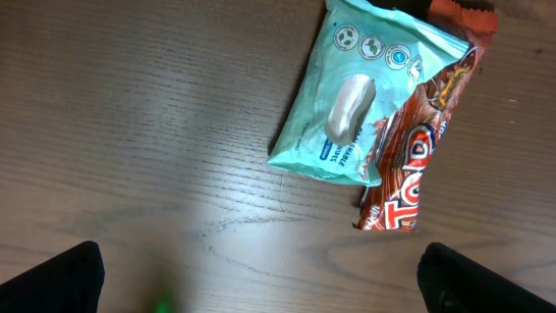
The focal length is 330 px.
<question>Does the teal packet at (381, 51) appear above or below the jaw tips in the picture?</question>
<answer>above</answer>
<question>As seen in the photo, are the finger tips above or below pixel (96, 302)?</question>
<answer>above</answer>
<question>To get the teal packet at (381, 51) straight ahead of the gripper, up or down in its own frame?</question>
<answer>up</answer>
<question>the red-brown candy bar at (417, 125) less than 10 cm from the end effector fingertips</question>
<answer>nope</answer>
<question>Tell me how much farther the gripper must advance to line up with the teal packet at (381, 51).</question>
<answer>11.2 cm</answer>
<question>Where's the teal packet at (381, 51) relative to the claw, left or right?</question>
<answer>right</answer>
